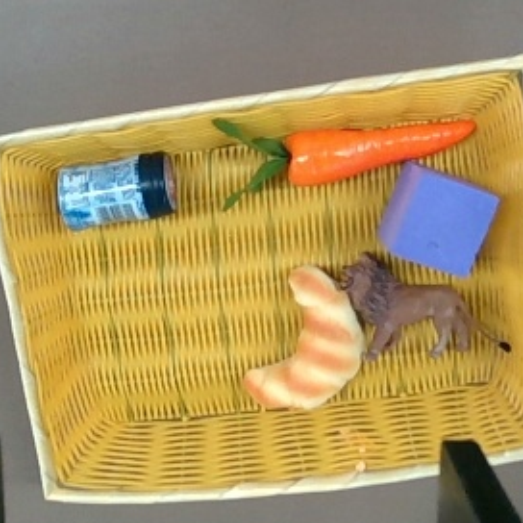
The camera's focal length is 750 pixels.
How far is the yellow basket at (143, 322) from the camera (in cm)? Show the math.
True size ≈ 28.9 cm
Edge pixels: (256, 97), (312, 490)
Apparent size = sqrt((312 - 256)^2 + (490 - 97)^2) = 397 px
Distance = focal length * true size / apparent size = 750 * 28.9 / 397 = 54.6 cm
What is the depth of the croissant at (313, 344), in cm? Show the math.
True size ≈ 10.0 cm
Edge pixels: (287, 406), (339, 288)
Apparent size = sqrt((339 - 287)^2 + (406 - 288)^2) = 129 px
Distance = focal length * true size / apparent size = 750 * 10.0 / 129 = 58.1 cm
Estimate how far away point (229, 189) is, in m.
0.575
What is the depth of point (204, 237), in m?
0.582
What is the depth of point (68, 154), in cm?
54.4
